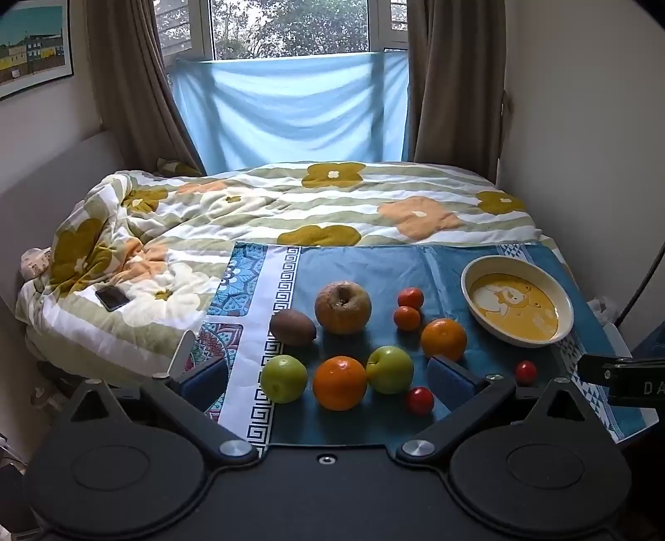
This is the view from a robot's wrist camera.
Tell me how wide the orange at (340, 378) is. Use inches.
2.3 in
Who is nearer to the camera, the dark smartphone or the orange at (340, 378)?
the orange
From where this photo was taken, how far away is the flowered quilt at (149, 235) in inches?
40.3 in
